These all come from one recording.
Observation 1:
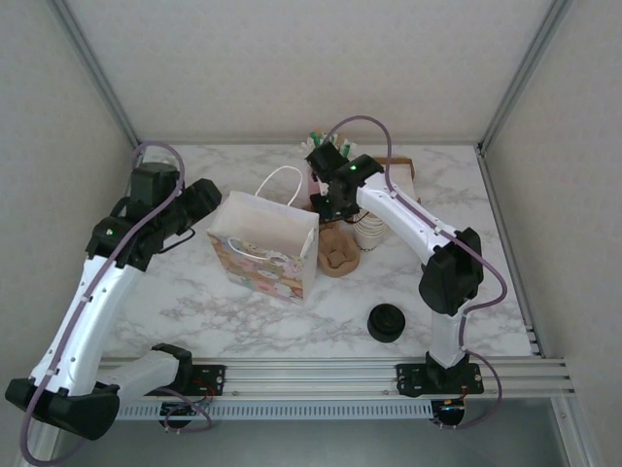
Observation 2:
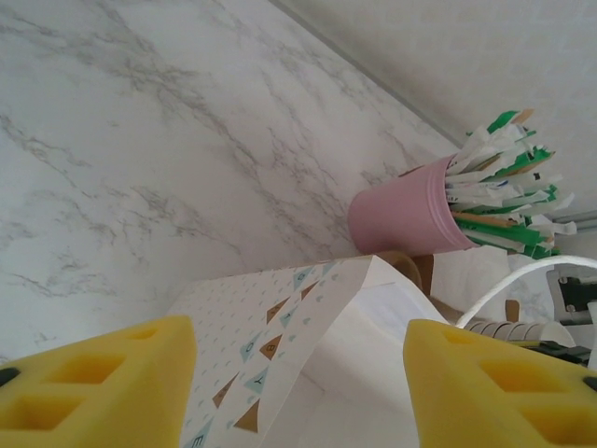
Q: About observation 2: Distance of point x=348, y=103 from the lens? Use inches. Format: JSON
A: {"estimate_in": 21.7}
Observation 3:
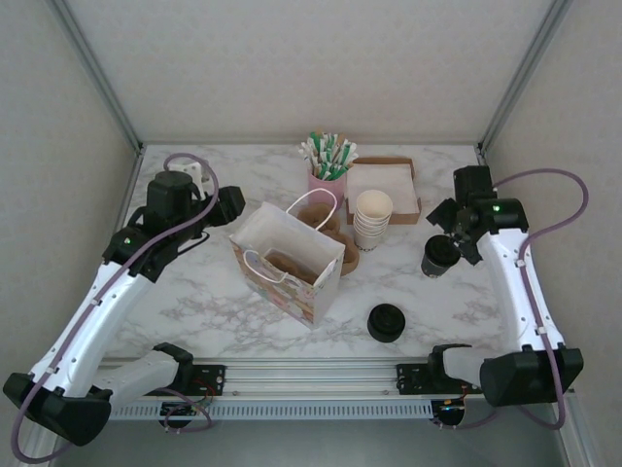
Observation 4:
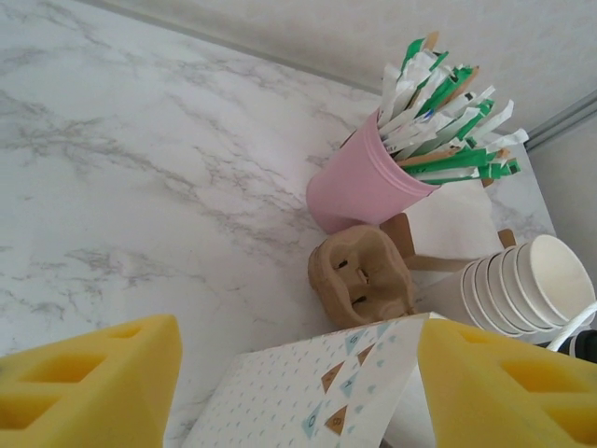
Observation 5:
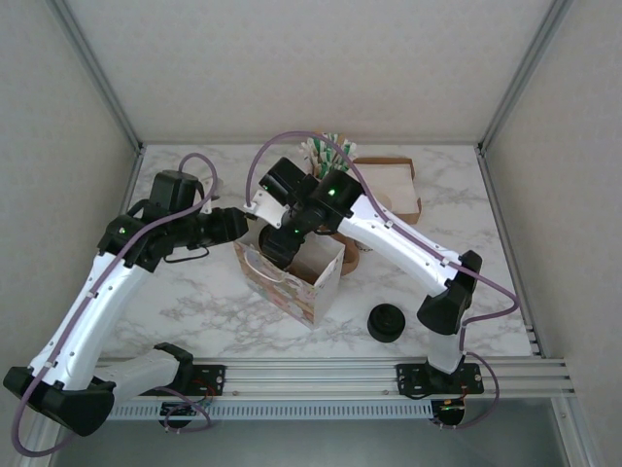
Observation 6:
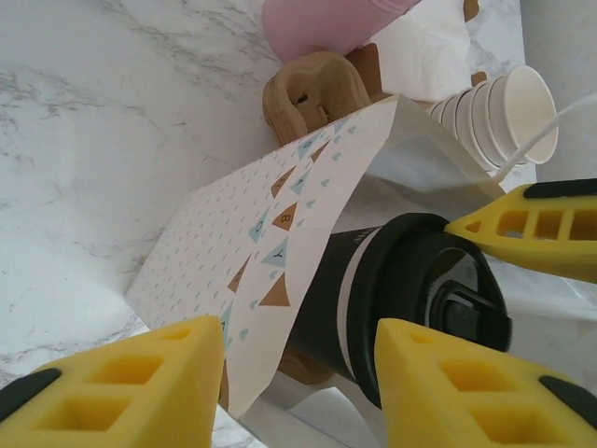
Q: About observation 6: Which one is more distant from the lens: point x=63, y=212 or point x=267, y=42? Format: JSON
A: {"estimate": "point x=267, y=42"}
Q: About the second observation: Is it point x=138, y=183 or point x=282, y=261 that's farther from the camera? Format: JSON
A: {"estimate": "point x=282, y=261"}
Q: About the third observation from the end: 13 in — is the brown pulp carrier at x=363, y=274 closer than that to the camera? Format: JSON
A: {"estimate": false}
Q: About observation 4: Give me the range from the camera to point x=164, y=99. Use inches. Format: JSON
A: {"estimate_in": 17.8}
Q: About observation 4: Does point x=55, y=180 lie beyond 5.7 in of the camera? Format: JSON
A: {"estimate": true}
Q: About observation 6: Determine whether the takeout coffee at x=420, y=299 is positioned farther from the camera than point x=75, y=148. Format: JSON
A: {"estimate": false}
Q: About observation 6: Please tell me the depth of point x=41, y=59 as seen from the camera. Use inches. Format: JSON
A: {"estimate_in": 11.7}
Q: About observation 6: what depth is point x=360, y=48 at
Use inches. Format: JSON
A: {"estimate_in": 16.7}
